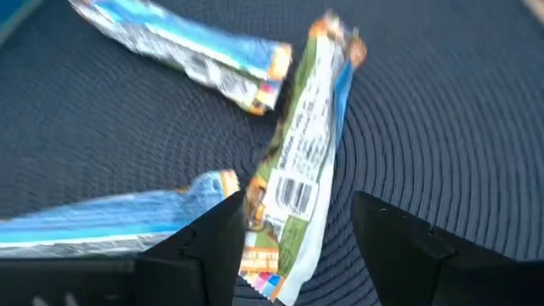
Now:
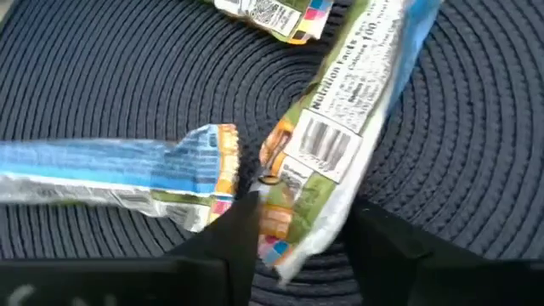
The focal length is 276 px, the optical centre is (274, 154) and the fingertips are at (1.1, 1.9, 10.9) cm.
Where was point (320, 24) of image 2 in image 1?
[274, 97]
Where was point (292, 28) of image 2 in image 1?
[253, 100]
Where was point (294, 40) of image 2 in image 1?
[255, 110]
